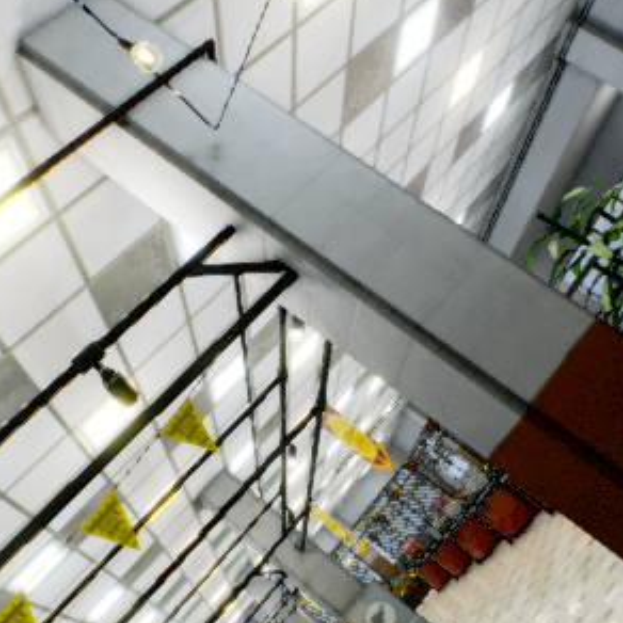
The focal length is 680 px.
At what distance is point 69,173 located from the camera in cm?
501

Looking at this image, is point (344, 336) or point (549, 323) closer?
point (549, 323)

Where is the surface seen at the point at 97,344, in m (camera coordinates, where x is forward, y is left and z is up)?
(3.32, 1.03, -0.18)

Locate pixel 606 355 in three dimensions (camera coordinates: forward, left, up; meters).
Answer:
(3.20, -1.40, -0.23)

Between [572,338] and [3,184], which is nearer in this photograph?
[572,338]

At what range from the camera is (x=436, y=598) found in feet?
59.4

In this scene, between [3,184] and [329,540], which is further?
[329,540]

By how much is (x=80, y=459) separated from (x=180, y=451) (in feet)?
8.31

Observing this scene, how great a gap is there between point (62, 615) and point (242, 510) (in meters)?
3.40

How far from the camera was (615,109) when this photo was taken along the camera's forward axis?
679 inches

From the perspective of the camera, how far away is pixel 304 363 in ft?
41.1

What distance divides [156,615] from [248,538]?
491cm

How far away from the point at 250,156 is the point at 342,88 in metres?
4.20

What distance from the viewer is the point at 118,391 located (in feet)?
10.8

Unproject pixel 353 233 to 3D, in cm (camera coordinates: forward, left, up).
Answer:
(350, -21, 36)

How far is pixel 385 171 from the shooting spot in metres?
10.1

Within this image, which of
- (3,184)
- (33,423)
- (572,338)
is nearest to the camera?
(572,338)

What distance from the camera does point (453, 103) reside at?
1077cm

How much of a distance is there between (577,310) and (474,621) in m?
8.69

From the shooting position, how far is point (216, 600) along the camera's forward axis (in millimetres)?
20037

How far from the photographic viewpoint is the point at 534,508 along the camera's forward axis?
40.5ft

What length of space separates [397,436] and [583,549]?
80.7ft

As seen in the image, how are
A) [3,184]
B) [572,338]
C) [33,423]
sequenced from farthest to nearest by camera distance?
1. [33,423]
2. [3,184]
3. [572,338]
